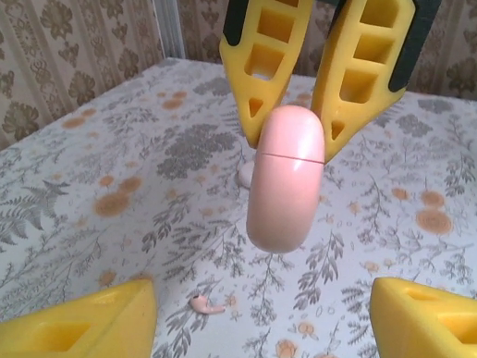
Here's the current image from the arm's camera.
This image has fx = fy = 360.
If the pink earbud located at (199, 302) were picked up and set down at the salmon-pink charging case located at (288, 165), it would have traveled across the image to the right.
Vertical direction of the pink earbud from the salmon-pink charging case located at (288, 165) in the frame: down
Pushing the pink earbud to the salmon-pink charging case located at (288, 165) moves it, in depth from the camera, closer
